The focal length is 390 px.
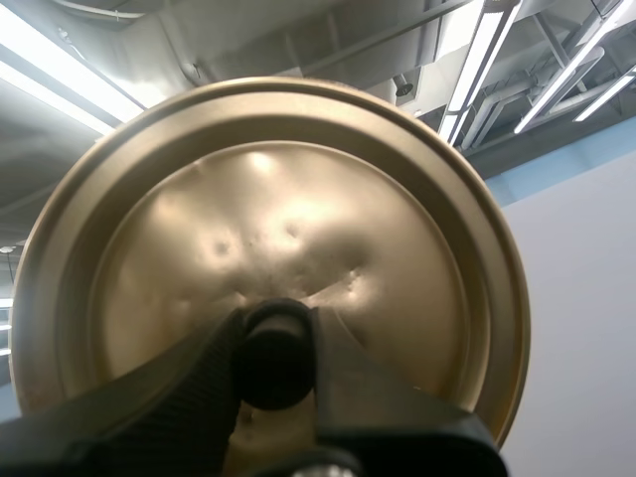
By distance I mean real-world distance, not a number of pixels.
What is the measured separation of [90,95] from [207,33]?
24.14 inches

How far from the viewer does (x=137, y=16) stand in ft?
5.530

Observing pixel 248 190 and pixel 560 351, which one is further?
pixel 560 351

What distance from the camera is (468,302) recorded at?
0.465 ft

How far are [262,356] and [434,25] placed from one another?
7.600 ft

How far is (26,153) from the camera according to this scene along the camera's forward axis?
2348 mm

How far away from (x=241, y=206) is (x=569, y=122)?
6.087 m

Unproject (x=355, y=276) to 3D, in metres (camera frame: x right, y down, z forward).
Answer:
(0.011, 0.014, 0.141)

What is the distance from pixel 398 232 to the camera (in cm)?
14.1

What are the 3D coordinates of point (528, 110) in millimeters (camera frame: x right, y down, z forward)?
(2564, -1599, 4837)

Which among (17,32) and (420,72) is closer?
(17,32)

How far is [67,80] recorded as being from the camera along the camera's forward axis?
1.373 metres

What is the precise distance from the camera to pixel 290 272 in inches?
5.47

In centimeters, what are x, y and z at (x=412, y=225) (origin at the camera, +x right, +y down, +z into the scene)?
(3.2, -0.4, 14.1)

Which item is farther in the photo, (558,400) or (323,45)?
(323,45)

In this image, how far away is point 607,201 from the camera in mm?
439

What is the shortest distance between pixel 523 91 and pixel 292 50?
341.0cm

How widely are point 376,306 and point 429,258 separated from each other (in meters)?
0.026

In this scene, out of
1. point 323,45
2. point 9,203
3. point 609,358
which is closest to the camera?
point 609,358

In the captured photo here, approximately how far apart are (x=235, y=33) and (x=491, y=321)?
6.573ft

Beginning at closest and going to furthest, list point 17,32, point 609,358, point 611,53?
1. point 609,358
2. point 17,32
3. point 611,53

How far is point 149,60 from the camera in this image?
184.1 centimetres

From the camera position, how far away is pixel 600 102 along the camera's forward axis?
4664 millimetres
